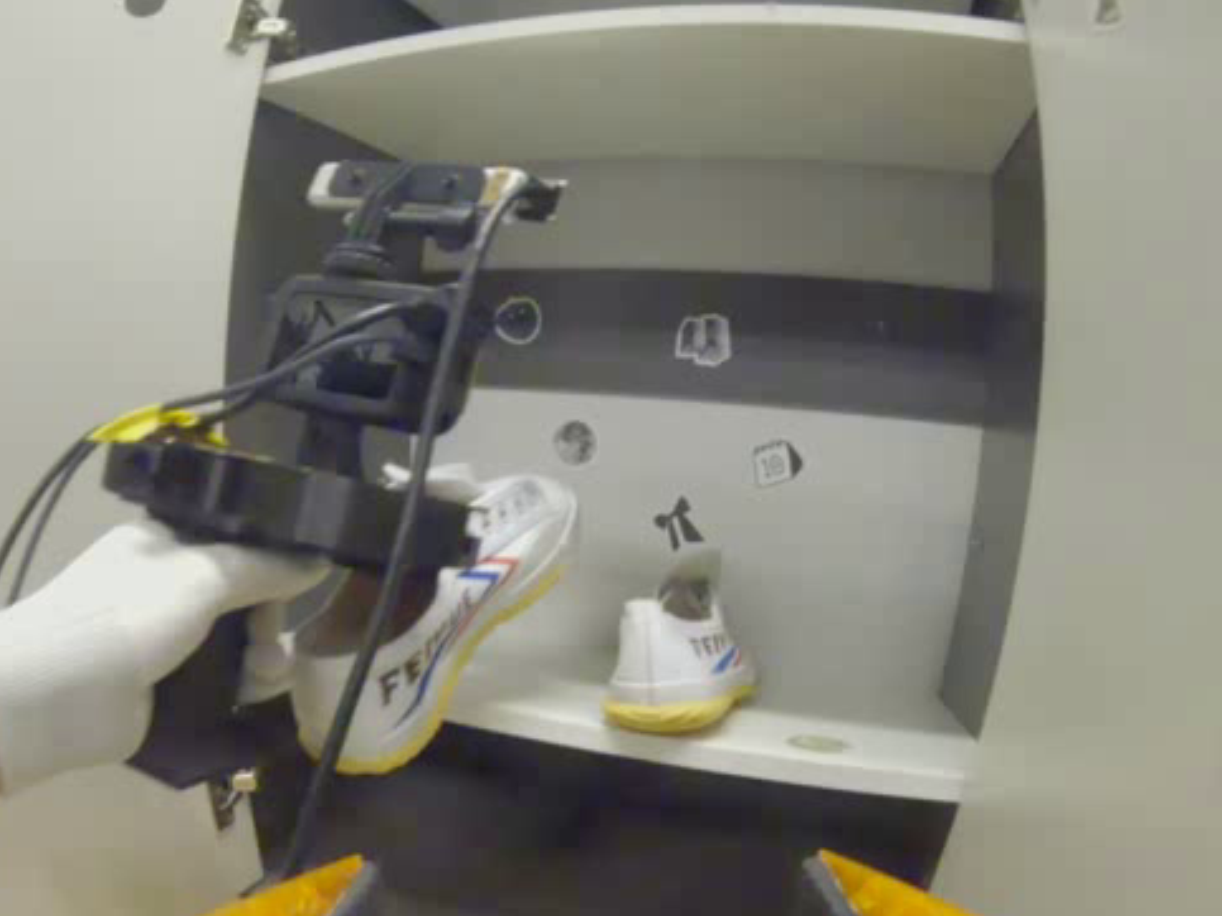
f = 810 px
Not the length, the width: how wide is the standing shoe? Tell me briefly.
=> About 2.8 inches.
